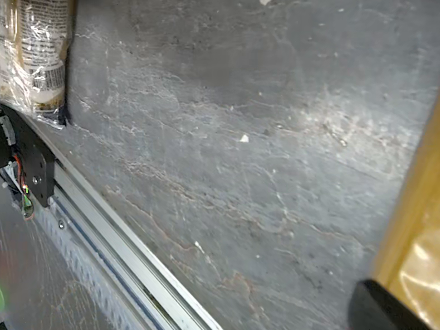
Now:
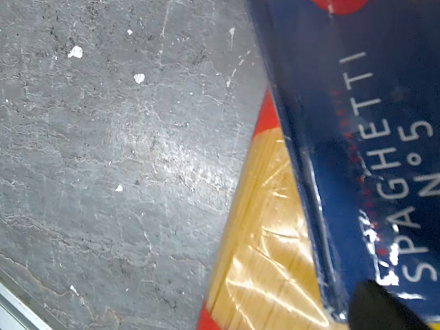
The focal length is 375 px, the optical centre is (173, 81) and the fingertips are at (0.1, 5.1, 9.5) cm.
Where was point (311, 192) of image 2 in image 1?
out of view
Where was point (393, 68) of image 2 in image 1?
out of view
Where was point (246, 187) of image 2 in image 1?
[439, 143]
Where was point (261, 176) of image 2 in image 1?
out of view
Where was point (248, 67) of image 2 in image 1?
out of view
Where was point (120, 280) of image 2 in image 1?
[249, 244]
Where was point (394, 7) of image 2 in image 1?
out of view
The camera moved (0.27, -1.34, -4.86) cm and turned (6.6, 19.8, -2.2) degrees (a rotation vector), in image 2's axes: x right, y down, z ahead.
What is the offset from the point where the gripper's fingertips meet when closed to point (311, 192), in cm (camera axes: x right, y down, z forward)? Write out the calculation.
Same point in image 1: out of view, so can't triangulate
Depth by eye ≈ 13.1 cm
Right of the camera ≈ 4.8 cm
Down from the camera ≈ 3.6 cm
From the fingertips = (right, down, depth) - fingertips = (4.8, 3.6, 13.1) - (0.1, 5.1, 9.5) = (4.7, -1.5, 3.6) cm
Between the fingers? no
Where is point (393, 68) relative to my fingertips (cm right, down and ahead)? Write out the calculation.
Same point in image 1: out of view, so can't triangulate
Depth by eye ≈ 11.9 cm
Right of the camera = (x - centre x) × depth / focal length = (393 - 173) × 11.9 / 375 = 7.0 cm
Down from the camera = (y - centre y) × depth / focal length = (68 - 81) × 11.9 / 375 = -0.4 cm
From the fingertips = (right, down, depth) - fingertips = (7.0, -0.4, 11.9) - (0.1, 5.1, 9.5) = (6.9, -5.5, 2.4) cm
Between the fingers? no
